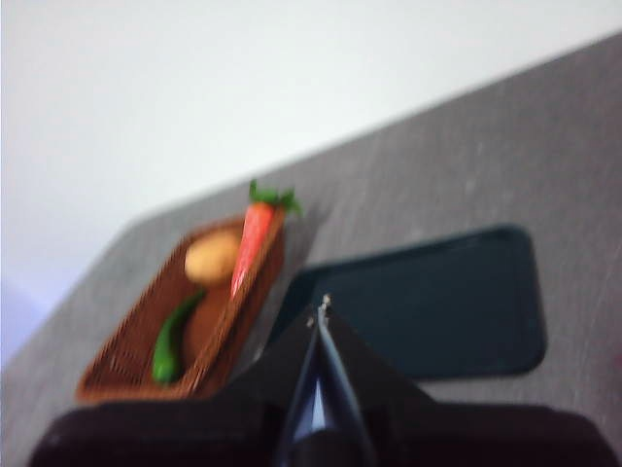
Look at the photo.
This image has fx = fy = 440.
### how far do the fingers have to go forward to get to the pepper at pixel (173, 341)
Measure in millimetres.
approximately 325 mm

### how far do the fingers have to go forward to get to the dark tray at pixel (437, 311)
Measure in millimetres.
approximately 220 mm

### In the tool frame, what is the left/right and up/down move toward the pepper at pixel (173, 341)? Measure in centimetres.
left 17.2 cm, then down 23.7 cm

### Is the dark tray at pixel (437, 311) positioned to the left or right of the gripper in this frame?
right

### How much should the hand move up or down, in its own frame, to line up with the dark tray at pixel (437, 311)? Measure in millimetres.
down 133 mm

